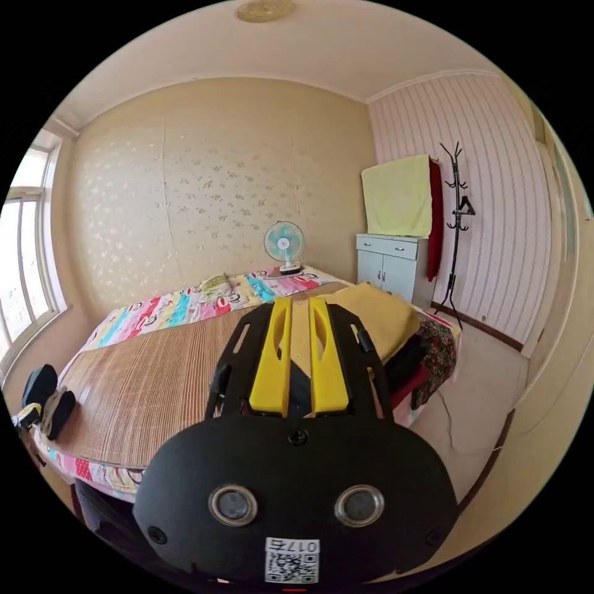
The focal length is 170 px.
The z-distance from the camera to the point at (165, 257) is 1.4 m.
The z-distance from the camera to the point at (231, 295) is 1.3 m.
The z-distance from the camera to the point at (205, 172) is 1.3 m.
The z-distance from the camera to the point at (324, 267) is 2.2 m.
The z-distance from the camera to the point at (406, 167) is 1.3 m.
